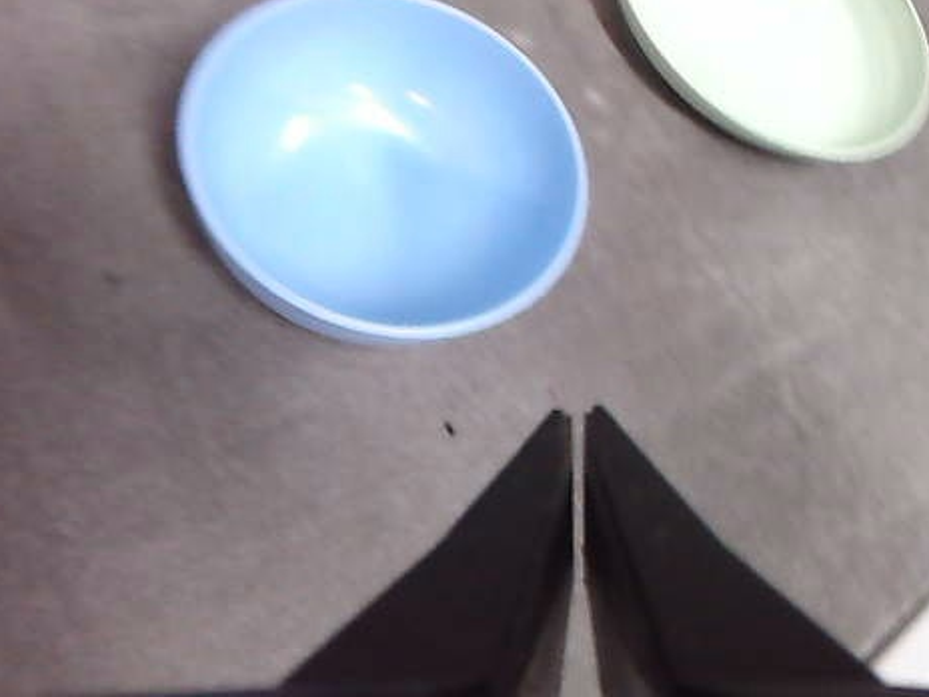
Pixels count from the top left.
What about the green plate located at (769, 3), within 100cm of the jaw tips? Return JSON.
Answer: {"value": true}
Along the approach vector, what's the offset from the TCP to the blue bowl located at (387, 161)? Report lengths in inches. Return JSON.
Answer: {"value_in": 9.2}
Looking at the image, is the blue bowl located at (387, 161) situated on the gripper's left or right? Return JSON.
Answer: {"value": "left"}
